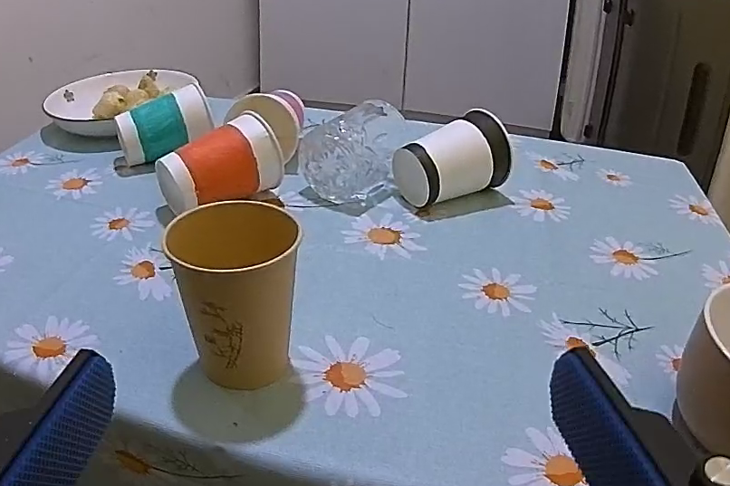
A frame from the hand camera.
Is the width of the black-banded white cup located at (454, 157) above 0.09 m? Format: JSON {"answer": false}
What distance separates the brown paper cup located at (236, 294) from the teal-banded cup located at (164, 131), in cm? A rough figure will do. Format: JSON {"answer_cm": 32}
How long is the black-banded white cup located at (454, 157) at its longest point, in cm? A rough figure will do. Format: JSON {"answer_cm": 11}
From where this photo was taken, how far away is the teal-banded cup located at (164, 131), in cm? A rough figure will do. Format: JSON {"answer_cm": 53}
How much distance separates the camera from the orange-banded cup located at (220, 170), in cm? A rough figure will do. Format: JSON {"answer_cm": 44}
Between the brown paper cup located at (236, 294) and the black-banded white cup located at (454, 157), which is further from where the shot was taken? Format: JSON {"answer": "black-banded white cup"}
